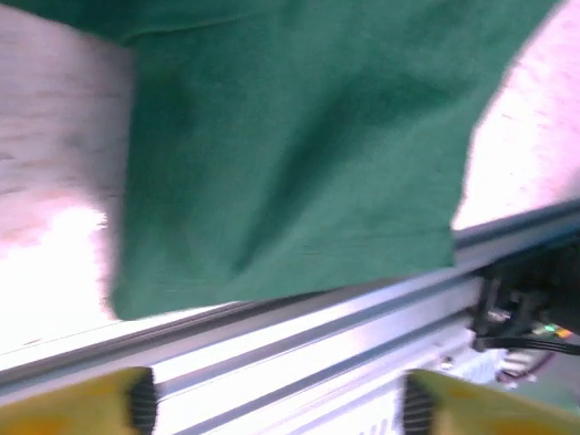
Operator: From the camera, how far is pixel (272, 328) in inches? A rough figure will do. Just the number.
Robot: 8
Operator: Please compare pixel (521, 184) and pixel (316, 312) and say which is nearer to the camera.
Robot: pixel (316, 312)
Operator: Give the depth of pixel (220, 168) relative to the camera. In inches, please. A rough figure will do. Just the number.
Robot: 6
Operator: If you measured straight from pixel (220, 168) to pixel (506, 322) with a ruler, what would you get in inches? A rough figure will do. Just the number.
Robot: 10
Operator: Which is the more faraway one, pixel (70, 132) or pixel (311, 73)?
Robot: pixel (311, 73)
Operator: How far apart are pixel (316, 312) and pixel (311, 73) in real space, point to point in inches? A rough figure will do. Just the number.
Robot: 4
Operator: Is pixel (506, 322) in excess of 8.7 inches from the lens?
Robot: Yes
